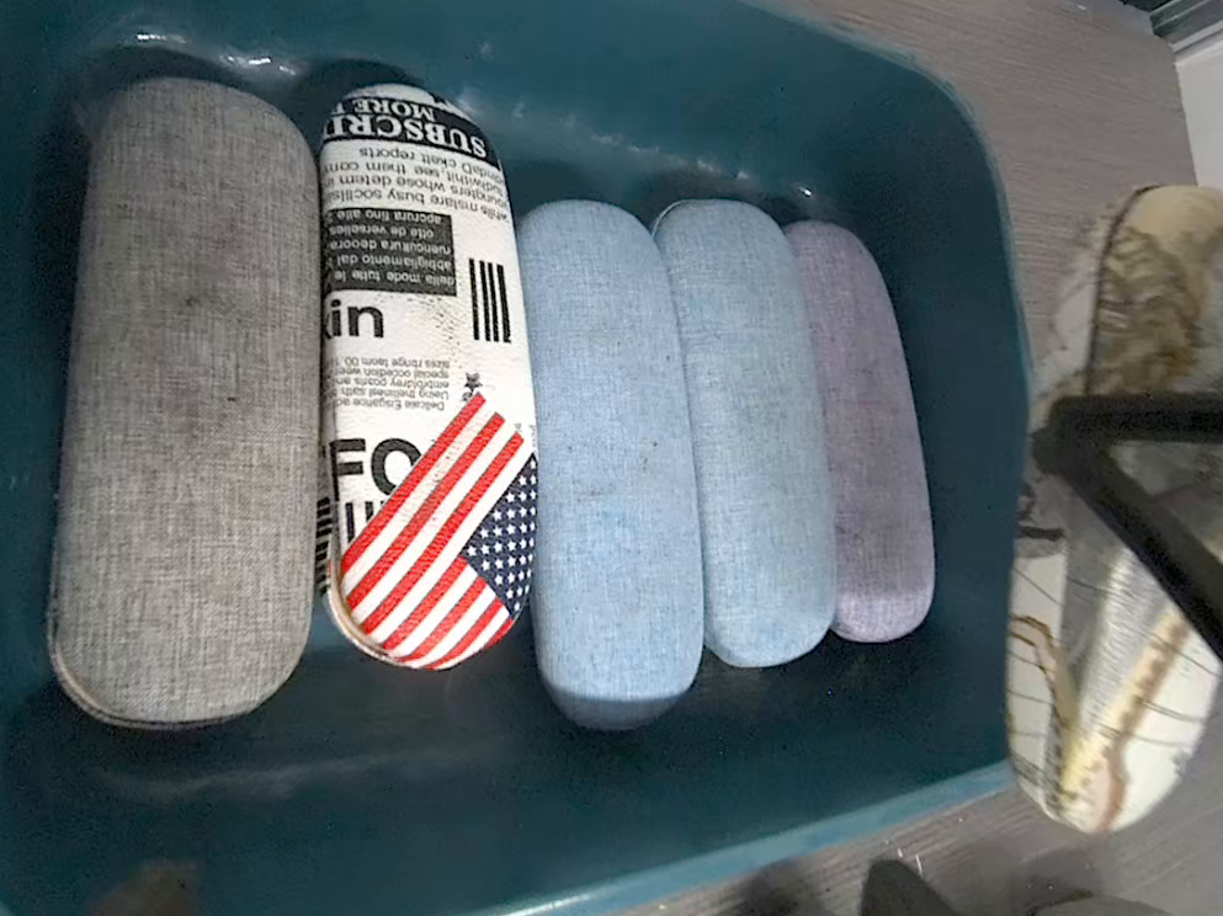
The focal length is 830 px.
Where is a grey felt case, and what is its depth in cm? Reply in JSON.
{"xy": [191, 406], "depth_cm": 19.7}
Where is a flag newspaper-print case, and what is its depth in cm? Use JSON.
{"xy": [421, 294], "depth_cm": 23.0}
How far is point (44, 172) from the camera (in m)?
0.216
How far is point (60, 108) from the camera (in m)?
0.221
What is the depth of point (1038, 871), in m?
0.392
